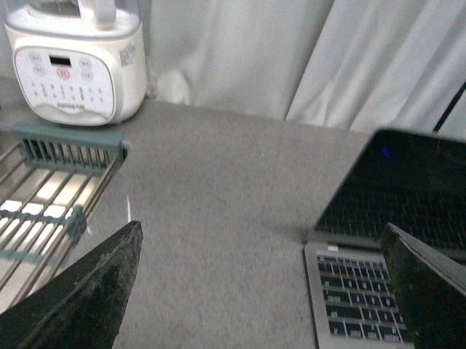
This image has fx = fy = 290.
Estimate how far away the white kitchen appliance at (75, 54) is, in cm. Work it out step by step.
Real size ≈ 17.8 cm
Endpoints: (73, 15), (81, 125)
Size in pixels = sqrt((81 - 73)^2 + (125 - 15)^2) = 110 px
Depth = focal length * real size / size in pixels = 290 * 17.8 / 110 = 46.9 cm
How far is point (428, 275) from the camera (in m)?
0.077
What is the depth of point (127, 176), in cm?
46.5
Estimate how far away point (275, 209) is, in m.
0.453
